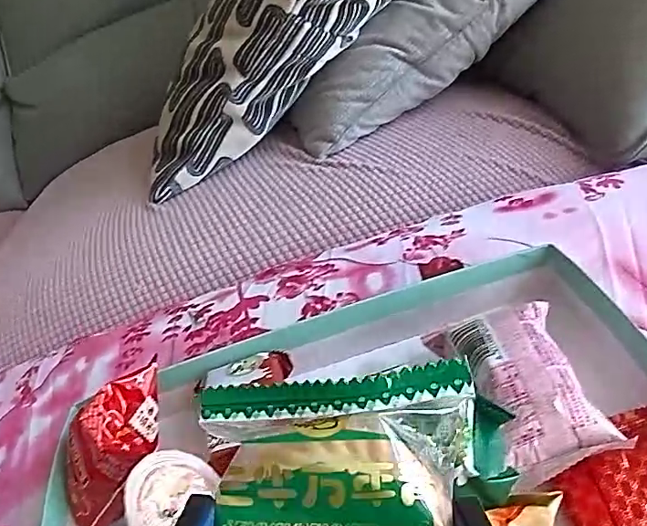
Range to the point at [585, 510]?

~18.1 cm

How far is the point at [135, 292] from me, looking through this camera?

~45.3 cm

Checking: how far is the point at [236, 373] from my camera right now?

~28.2 cm

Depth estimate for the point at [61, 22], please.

~90.9 cm

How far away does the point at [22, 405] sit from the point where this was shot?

~35.4 cm

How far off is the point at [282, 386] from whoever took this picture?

~12.7 cm

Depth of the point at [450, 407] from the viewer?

~12.0 cm

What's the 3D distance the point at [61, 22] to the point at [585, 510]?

~108.9 cm

